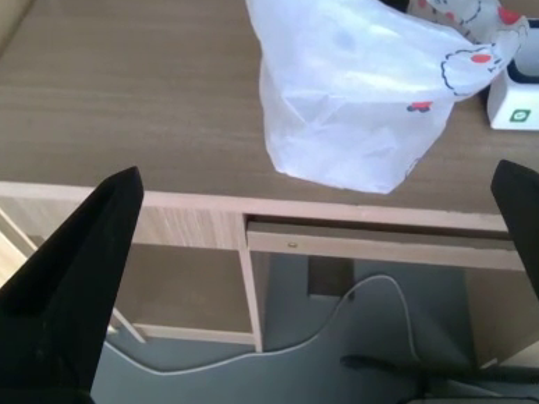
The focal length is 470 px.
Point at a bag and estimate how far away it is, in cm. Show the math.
Pixel: (371, 67)
Edges: (262, 66), (506, 66)
Apparent size = 506 - 262 = 244 px
Real size ~ 19.4 cm
Depth = focal length * real size / apparent size = 470 * 19.4 / 244 = 37.4 cm
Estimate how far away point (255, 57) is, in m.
0.569
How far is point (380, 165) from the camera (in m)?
0.434
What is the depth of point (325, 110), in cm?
38.2
